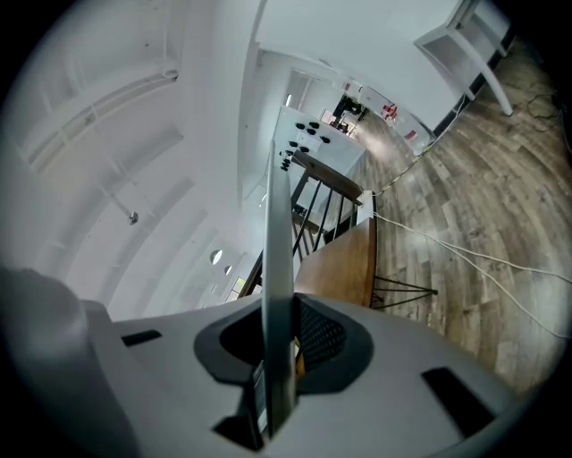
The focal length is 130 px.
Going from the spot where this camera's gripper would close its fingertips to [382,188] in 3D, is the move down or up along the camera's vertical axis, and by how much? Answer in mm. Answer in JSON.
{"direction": "up", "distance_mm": 588}

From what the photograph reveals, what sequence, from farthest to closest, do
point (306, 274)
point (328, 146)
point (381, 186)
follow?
1. point (328, 146)
2. point (381, 186)
3. point (306, 274)

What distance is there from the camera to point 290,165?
13.129 feet

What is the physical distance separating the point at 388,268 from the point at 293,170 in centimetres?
383.0

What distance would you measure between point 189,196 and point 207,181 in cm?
90.6

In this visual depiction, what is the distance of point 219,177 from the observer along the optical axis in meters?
2.669

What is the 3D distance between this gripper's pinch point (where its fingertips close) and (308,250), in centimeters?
272.7

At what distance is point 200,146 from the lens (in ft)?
6.897

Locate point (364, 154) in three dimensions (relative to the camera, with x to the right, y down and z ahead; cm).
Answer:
(190.7, -177.1, 278.3)

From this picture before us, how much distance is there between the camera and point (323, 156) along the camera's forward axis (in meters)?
3.404

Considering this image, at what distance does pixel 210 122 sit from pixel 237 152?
0.659 metres

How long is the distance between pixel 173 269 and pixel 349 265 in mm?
5271

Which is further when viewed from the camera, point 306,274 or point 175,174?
point 175,174

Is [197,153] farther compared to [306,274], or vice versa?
[197,153]

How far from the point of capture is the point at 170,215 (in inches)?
112.12

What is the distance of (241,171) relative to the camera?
8.186ft

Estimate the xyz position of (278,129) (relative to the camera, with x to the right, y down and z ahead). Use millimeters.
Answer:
(-199, -2652, 3191)

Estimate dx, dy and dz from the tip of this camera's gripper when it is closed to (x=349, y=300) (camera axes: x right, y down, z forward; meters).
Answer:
(0.181, 0.145, 0.214)

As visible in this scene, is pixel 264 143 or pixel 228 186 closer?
pixel 228 186

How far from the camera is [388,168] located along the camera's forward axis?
1598 mm

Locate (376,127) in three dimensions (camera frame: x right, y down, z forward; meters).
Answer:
(2.263, -2.480, 2.527)

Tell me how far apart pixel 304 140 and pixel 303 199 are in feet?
6.423

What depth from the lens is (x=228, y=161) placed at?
7.242 ft

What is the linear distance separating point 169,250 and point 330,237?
14.746 feet

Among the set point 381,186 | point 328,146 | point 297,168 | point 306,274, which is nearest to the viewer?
point 306,274

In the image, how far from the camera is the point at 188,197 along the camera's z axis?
10.582 ft

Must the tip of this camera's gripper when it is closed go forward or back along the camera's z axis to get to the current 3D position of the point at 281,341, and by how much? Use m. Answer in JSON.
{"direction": "back", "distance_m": 0.033}
